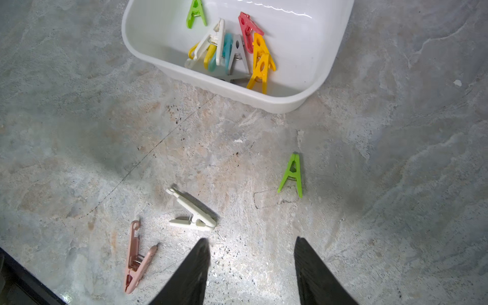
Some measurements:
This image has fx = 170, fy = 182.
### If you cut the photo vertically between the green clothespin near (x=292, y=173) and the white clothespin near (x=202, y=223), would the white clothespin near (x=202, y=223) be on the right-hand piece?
no

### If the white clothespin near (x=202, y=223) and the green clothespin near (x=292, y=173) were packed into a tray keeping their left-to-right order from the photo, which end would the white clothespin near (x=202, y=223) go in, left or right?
left

